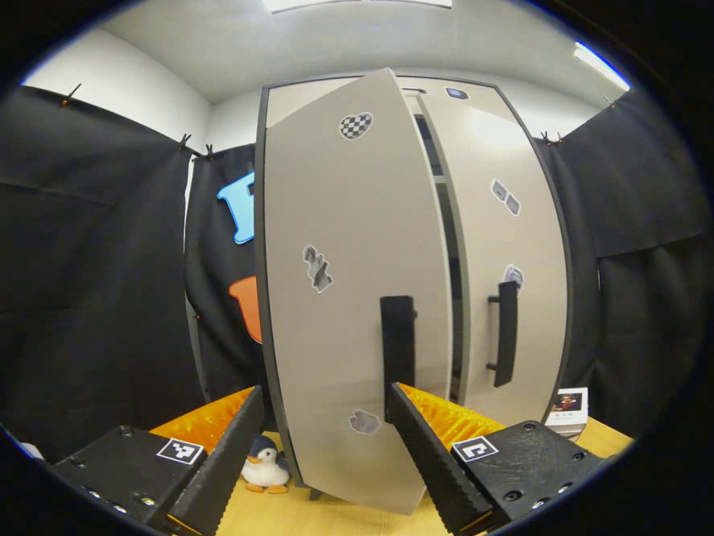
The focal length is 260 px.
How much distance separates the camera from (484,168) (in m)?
0.29

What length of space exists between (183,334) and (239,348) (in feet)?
0.75

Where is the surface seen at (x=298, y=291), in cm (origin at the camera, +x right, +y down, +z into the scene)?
(-7.3, 3.3, 31.2)

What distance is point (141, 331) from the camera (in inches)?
22.75

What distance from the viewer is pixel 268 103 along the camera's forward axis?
1.276 feet

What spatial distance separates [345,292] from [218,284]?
0.78 meters

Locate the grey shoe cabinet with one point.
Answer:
[335,87]

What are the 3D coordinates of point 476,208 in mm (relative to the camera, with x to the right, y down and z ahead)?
(142, -80, 274)

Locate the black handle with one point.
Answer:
(398, 346)

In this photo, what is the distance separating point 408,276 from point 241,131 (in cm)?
170.7

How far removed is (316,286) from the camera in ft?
0.99

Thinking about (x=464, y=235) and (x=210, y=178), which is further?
(x=210, y=178)

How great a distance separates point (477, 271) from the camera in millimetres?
264

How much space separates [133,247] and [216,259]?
1.111 ft

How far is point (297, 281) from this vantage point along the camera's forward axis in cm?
31.3

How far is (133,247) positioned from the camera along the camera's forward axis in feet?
1.93

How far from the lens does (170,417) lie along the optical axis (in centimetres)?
57.4

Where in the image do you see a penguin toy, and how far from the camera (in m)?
(264, 467), 0.414 m

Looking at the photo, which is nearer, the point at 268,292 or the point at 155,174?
the point at 268,292

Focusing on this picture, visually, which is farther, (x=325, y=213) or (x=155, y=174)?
(x=155, y=174)
